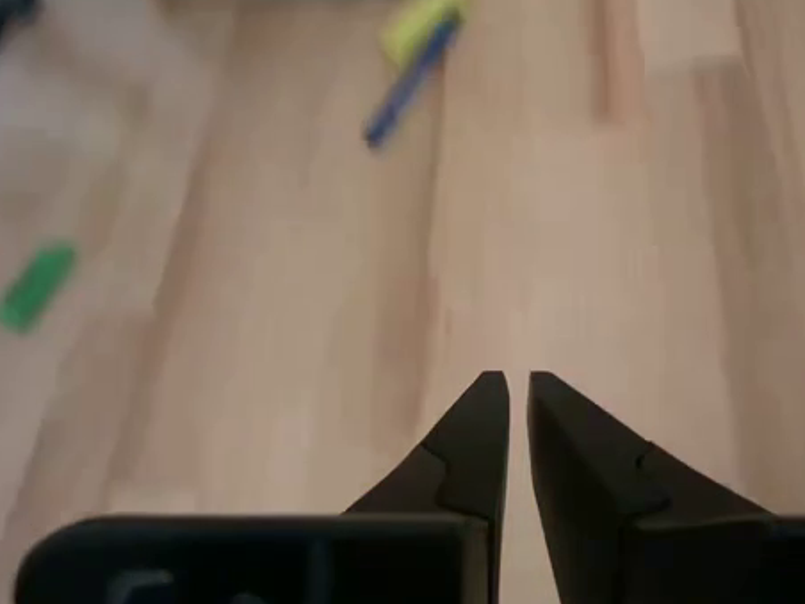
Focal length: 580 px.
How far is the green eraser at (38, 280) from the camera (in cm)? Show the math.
Actual size ≈ 5.1 cm
Endpoints: (6, 328), (64, 243)
Apparent size = sqrt((64 - 6)^2 + (328 - 243)^2) = 103 px
Distance from the camera = focal length * actual size / apparent size = 580 * 5.1 / 103 = 28.7 cm
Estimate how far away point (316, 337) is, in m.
0.247
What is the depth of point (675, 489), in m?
0.063
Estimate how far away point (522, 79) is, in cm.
27.4
